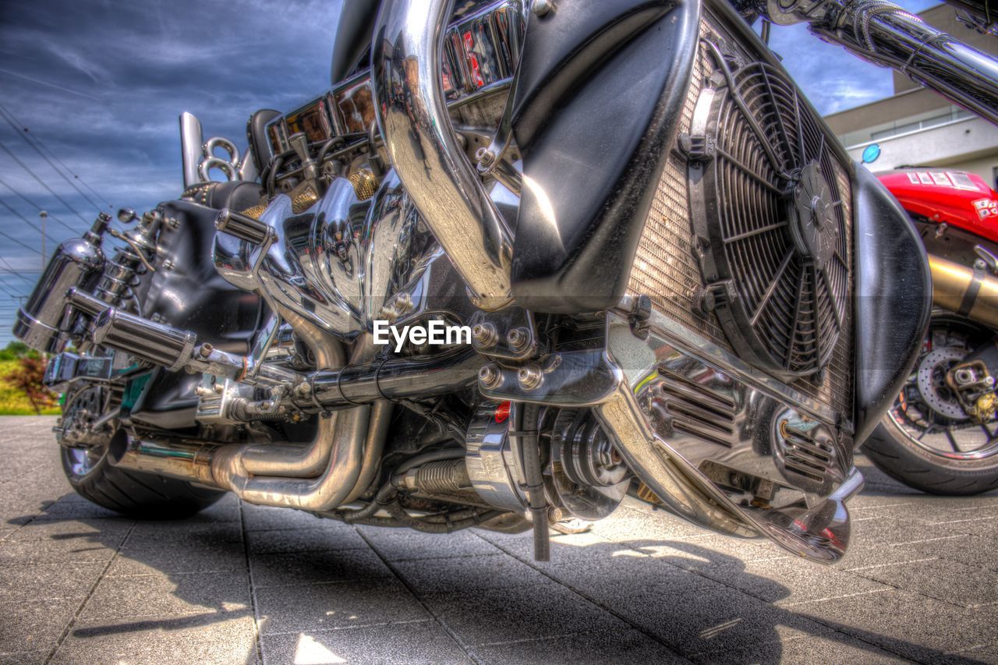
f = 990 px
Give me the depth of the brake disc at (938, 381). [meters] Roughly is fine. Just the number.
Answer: 3.3
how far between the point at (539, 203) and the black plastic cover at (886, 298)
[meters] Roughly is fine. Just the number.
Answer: 1.1
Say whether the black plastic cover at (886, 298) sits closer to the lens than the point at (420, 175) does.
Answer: No
